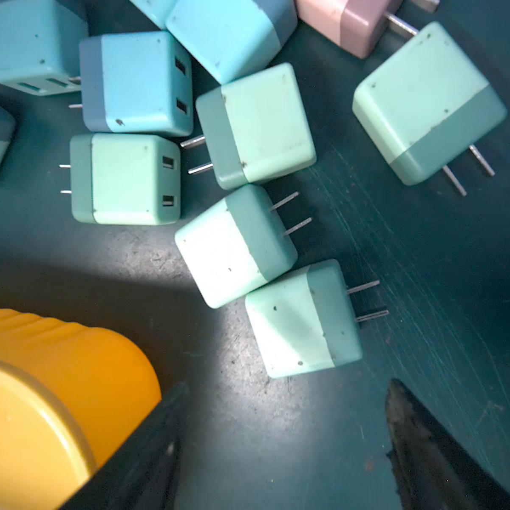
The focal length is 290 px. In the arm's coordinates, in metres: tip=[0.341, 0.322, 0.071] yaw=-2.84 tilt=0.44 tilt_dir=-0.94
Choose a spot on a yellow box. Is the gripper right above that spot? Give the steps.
Yellow box: at (62, 383)
Spot straight below the gripper: (294, 359)
Error right in the picture: about -0.088 m
Error up in the picture: about -0.002 m
Picture right, in the arm's axes = (cos(yaw), sin(yaw)) = (cos(-2.84), sin(-2.84)) = (-0.955, -0.297)
Picture up, in the arm's axes = (-sin(yaw), cos(yaw)) = (0.297, -0.955)
Move = error right * picture right + error up * picture up = -0.088 * (-0.955, -0.297) + (-0.002) * (0.297, -0.955) = (0.083, 0.028) m
Goal = tip + move = (0.341, 0.322) + (0.083, 0.028) = (0.424, 0.350) m
Distance to move = sqrt(0.083^2 + 0.028^2) = 0.088 m
Lined up (within 0.02 m)? 0.088 >= 0.02, so no
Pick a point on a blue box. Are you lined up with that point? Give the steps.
Blue box: at (135, 68)
Spot straight below the gripper: (294, 359)
Error right in the picture: about -0.074 m
Error up in the picture: about 0.123 m
Picture right, in the arm's axes = (cos(yaw), sin(yaw)) = (cos(-2.84), sin(-2.84)) = (-0.955, -0.297)
Picture up, in the arm's axes = (-sin(yaw), cos(yaw)) = (0.297, -0.955)
Move = error right * picture right + error up * picture up = -0.074 * (-0.955, -0.297) + 0.123 * (0.297, -0.955) = (0.107, -0.095) m
Goal = tip + move = (0.341, 0.322) + (0.107, -0.095) = (0.448, 0.227) m
Distance to move = sqrt(0.107^2 + (-0.095)^2) = 0.143 m
Lined up (within 0.02 m)? 0.143 >= 0.02, so no
